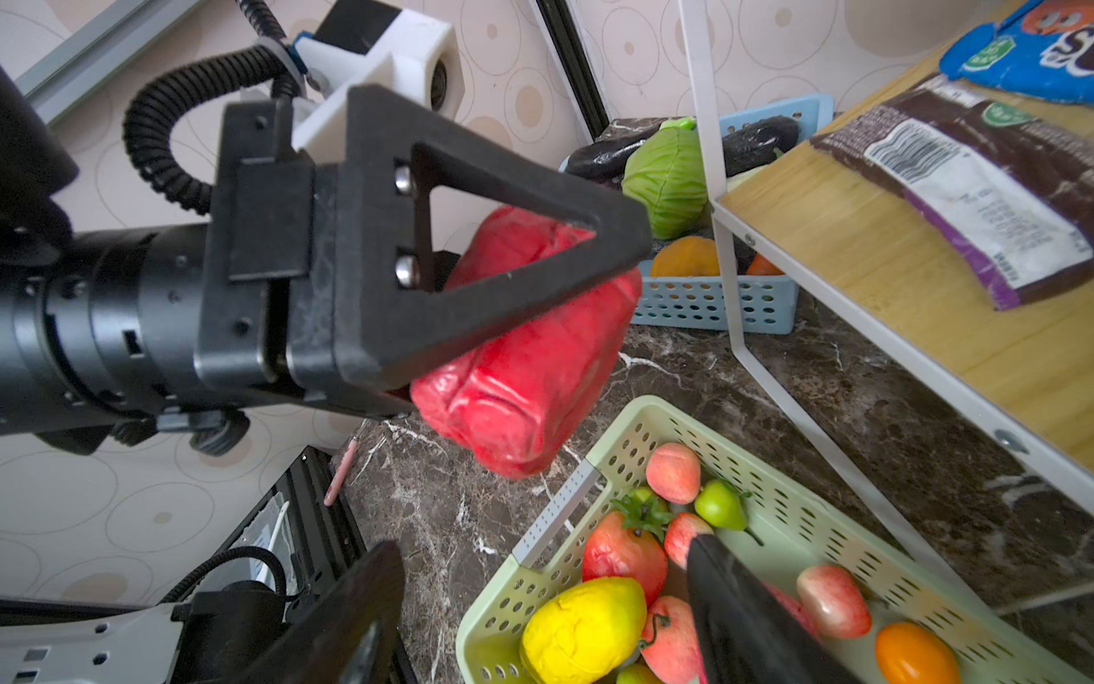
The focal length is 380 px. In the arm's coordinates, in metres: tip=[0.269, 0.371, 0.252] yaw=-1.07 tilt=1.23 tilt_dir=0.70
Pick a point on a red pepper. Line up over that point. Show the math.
Red pepper: at (510, 397)
Going straight down, the gripper lands at: (712, 637)
Offset right in the image: about 0.006 m (measured parallel to the ground, though from here the point appears left of the landing spot)
Offset up in the image: about 0.026 m
Image right, in the arm's axes = (cos(yaw), sin(yaw)) = (cos(-1.07), sin(-1.07)) = (0.480, -0.877)
Image up, in the arm's axes = (-sin(yaw), cos(yaw)) = (0.877, 0.480)
Move = offset right * image right + offset up * image up = 0.006 * (0.480, -0.877) + 0.026 * (0.877, 0.480) = (0.026, 0.007) m
Goal = tip + move = (0.269, 0.371) + (0.026, 0.007) = (0.295, 0.378) m
Distance to move = sqrt(0.026^2 + 0.007^2) = 0.027 m
Lined up already (within 0.02 m)? 0.027 >= 0.02, so no
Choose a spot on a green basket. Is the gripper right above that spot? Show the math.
Green basket: at (640, 428)
Going straight down, the gripper lands at: (712, 637)
Offset right in the image: about -0.007 m
Offset up in the image: about 0.113 m
Image right, in the arm's axes = (cos(yaw), sin(yaw)) = (cos(-1.07), sin(-1.07)) = (0.480, -0.877)
Image up, in the arm's axes = (-sin(yaw), cos(yaw)) = (0.877, 0.480)
Move = offset right * image right + offset up * image up = -0.007 * (0.480, -0.877) + 0.113 * (0.877, 0.480) = (0.096, 0.060) m
Goal = tip + move = (0.269, 0.371) + (0.096, 0.060) = (0.365, 0.431) m
Distance to move = sqrt(0.096^2 + 0.060^2) = 0.113 m
Lined up (within 0.02 m)? 0.113 >= 0.02, so no
